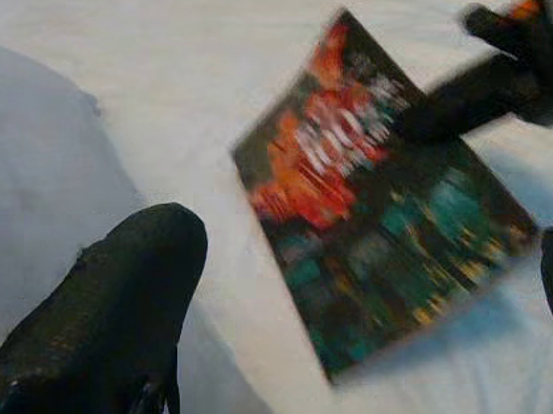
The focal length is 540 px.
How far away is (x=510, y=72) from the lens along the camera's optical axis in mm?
248

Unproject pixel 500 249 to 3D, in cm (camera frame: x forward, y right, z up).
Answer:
(26.0, 11.0, -2.1)

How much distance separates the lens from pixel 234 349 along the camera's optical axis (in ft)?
1.087

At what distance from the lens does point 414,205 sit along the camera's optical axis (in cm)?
29.6

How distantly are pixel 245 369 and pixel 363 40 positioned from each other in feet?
0.695

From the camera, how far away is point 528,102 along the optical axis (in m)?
0.245

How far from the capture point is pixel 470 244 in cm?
27.1

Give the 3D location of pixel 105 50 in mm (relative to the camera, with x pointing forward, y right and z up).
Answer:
(643, -197, 181)

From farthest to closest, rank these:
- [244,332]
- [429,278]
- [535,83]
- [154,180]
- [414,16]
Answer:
[414,16]
[154,180]
[244,332]
[429,278]
[535,83]

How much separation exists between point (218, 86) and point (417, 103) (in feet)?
0.931

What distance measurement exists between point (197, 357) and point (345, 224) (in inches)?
4.68

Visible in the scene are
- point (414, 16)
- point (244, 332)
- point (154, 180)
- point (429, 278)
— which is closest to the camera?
point (429, 278)

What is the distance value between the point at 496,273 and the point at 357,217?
9.0 centimetres

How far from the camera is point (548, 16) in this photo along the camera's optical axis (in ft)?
0.744

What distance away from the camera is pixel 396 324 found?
291 millimetres

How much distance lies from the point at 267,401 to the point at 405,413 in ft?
0.254

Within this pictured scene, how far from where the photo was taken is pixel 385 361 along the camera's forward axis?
1.035ft

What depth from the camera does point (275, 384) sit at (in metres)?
0.314

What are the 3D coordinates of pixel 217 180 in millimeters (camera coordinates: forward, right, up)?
(438, -46, 21)

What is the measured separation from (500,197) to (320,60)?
15.8cm

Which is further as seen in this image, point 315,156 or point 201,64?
point 201,64
